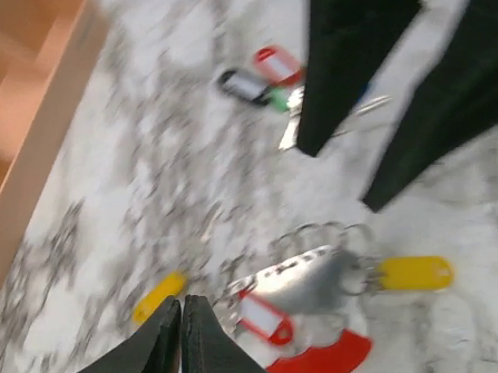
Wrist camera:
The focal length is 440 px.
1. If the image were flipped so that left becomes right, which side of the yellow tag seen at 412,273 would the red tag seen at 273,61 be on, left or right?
right
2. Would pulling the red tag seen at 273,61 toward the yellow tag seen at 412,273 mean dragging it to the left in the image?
no
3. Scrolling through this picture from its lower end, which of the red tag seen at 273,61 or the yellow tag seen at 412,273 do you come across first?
the yellow tag
